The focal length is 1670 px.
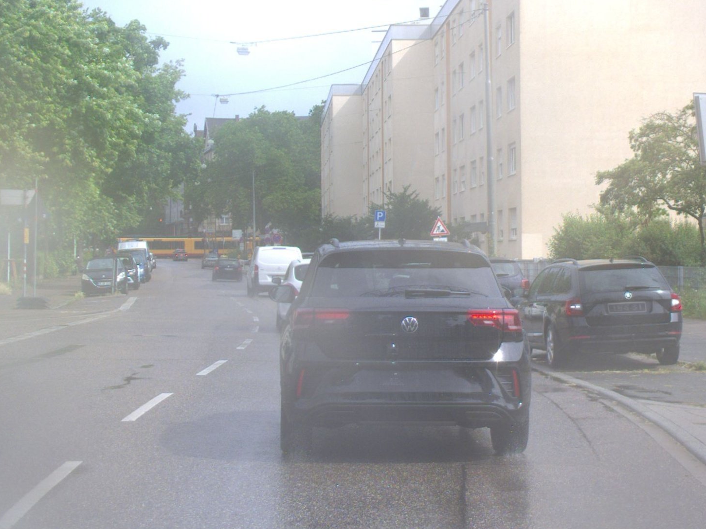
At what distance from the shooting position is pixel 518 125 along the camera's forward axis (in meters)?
73.6

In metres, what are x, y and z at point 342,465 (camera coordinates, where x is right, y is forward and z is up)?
(-0.07, 11.07, -1.32)

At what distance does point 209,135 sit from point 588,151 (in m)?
17.6

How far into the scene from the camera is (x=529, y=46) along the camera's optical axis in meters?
70.1

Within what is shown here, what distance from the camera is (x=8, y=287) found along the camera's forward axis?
60.3 meters

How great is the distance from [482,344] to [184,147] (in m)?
66.3

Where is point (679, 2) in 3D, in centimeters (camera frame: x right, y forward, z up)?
(1348, 6888, 1076)

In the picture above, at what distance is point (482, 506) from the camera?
10.9m

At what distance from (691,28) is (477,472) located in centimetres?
6049

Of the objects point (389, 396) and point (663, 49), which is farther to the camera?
point (663, 49)

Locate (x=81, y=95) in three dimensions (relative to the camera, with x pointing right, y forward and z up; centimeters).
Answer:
(-839, 5140, 518)

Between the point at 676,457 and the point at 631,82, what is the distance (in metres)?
58.5

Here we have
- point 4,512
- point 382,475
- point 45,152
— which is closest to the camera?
point 4,512

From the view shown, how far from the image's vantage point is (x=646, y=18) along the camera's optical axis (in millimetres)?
68815

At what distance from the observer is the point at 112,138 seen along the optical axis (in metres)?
51.2

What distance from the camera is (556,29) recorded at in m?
68.7

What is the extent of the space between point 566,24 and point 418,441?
2337 inches

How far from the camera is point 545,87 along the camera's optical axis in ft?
225

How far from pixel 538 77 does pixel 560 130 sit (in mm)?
2337

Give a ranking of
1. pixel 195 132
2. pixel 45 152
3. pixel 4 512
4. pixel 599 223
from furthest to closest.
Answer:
pixel 195 132, pixel 599 223, pixel 45 152, pixel 4 512

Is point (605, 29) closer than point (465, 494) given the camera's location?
No

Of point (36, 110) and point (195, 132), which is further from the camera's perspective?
point (195, 132)

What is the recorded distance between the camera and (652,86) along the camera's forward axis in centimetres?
6884
